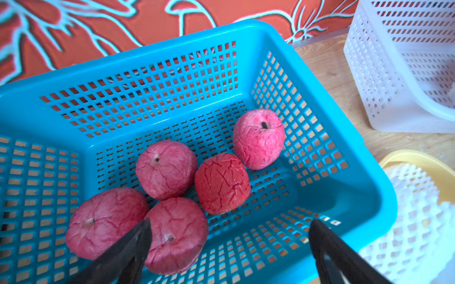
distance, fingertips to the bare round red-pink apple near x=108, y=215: 137 millimeters
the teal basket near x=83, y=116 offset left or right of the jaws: left: 202 millimeters
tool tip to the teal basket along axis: 144 millimeters
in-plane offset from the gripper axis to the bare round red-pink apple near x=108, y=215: left: 121 millimeters and down: 48 millimeters
